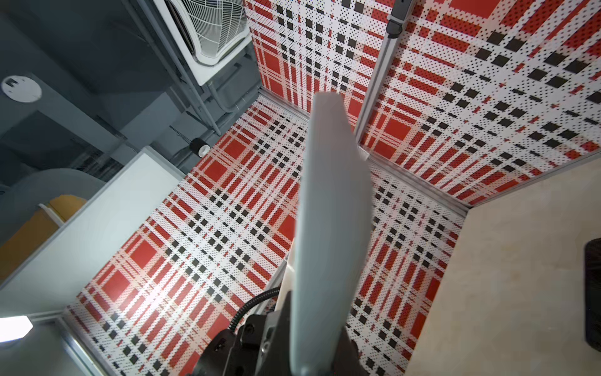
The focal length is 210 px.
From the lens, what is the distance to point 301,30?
61.9 cm

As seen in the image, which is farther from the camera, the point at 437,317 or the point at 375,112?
the point at 375,112

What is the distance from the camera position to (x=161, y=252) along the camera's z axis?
73.8cm

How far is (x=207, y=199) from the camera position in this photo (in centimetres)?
80.5

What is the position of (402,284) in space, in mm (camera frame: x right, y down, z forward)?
(323, 309, 693)

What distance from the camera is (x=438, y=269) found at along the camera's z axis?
2.319 feet

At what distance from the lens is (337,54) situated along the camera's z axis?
60.8 cm

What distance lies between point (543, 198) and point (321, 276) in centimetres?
65.1

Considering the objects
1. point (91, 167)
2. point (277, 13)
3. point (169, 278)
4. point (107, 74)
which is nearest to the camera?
point (277, 13)

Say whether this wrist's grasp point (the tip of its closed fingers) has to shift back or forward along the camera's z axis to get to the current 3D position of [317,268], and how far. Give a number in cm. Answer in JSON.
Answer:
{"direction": "back", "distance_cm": 4.2}

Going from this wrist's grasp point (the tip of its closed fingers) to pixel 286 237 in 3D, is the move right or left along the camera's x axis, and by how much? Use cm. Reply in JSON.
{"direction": "left", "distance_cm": 6.3}

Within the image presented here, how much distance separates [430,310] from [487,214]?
0.304 metres

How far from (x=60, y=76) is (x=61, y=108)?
62.0 cm

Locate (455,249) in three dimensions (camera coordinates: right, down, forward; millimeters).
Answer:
(471, 192, 655)

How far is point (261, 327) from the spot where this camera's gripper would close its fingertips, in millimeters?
97

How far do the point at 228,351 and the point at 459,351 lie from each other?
0.571 m

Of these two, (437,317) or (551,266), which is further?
(437,317)

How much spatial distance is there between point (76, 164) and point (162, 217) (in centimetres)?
174.5

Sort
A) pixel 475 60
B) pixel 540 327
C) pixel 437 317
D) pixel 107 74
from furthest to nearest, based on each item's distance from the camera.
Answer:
pixel 107 74, pixel 437 317, pixel 475 60, pixel 540 327

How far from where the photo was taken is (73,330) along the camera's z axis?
65.8 cm

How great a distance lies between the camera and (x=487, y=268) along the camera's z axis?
1.619 ft

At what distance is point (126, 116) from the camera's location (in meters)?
1.946

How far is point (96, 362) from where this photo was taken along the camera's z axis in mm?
622

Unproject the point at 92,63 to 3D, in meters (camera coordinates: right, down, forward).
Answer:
(-1.898, -1.005, 1.883)

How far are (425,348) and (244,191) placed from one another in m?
0.708

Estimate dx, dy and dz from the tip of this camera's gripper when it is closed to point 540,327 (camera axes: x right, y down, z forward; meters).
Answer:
(0.369, 0.160, 0.234)

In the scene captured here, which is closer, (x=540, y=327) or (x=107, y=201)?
(x=540, y=327)
